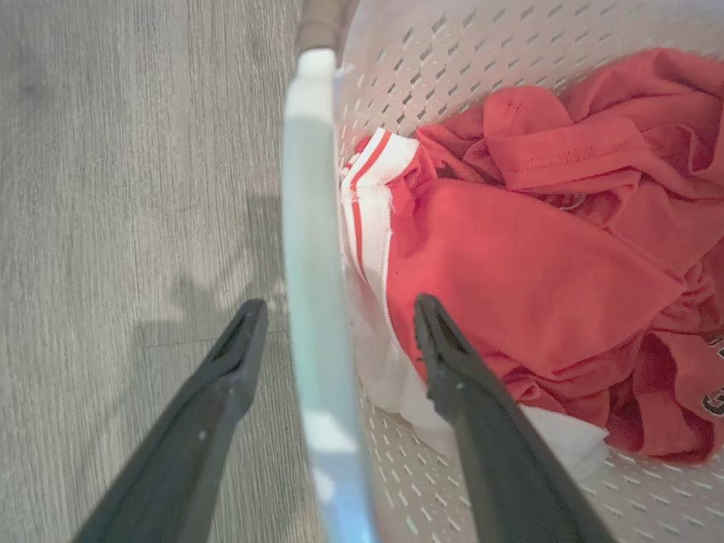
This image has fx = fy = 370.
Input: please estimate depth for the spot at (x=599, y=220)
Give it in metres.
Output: 0.180
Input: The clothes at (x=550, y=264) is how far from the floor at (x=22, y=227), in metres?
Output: 0.298
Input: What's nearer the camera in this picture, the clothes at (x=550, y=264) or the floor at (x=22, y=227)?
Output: clothes
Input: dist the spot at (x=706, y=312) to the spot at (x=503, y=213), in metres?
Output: 0.146
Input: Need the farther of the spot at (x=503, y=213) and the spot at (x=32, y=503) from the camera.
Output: spot at (x=32, y=503)
